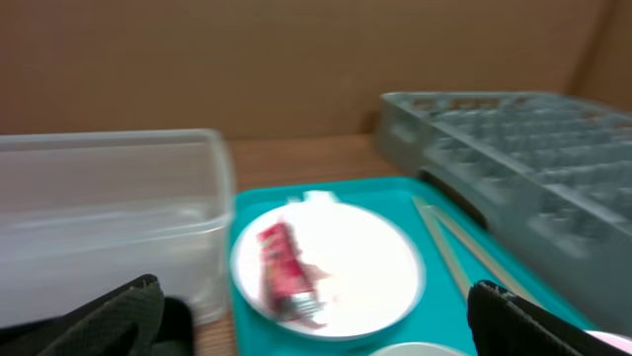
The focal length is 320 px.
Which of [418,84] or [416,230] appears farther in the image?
[418,84]

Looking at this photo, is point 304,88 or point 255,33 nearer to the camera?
point 255,33

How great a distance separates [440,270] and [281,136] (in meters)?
0.400

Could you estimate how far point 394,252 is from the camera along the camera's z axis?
0.350 metres

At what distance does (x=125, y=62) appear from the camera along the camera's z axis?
1.604ft

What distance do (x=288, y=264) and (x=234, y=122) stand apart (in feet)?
1.221

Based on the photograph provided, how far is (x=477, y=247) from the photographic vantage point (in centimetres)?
38.3

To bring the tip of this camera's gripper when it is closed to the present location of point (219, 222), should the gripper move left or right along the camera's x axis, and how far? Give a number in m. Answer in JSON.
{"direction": "left", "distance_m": 0.068}

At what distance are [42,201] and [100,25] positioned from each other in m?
0.270

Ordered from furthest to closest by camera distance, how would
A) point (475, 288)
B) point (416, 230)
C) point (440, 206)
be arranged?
1. point (440, 206)
2. point (416, 230)
3. point (475, 288)

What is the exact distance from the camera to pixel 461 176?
451 millimetres

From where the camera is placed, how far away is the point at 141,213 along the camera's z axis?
0.376 meters

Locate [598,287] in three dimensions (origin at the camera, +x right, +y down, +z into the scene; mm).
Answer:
(267, 102, 301)

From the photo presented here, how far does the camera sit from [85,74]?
1.574 feet

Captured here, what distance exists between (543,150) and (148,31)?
696mm

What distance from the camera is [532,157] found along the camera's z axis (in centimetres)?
56.4

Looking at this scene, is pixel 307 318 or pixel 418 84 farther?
pixel 418 84

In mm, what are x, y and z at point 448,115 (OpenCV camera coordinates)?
(278, -135, 675)

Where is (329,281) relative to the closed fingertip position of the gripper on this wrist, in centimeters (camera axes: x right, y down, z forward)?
(1.3, 6.4, 21.2)

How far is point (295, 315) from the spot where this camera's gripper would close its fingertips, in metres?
0.182

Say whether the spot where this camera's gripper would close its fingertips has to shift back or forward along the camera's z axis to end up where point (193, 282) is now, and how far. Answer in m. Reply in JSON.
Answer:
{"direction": "forward", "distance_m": 0.150}

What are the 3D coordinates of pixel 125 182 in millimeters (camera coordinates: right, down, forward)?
(-216, 4, 359)

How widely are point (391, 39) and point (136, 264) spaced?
57.9 cm

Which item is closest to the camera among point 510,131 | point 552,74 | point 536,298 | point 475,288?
point 475,288

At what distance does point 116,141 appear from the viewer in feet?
1.103

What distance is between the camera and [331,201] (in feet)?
1.301

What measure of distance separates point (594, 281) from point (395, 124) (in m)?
0.358
